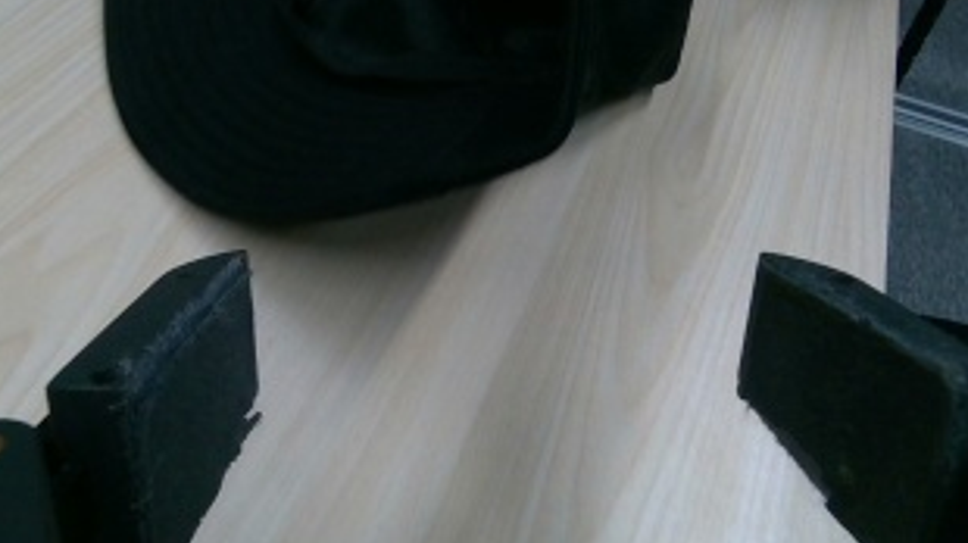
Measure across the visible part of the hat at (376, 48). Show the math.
Physical size ~ 22.4 cm
Endpoints: (107, 48), (679, 48)
Size in pixels = 679 - 107 = 572 px
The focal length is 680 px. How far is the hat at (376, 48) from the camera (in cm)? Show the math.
Depth = focal length * physical size / size in pixels = 680 * 22.4 / 572 = 26.6 cm
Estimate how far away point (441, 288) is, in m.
0.21
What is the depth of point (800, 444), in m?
0.09
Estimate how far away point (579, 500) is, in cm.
17.9
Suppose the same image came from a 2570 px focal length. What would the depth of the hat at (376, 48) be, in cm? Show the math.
Depth = focal length * physical size / size in pixels = 2570 * 22.4 / 572 = 100.6 cm
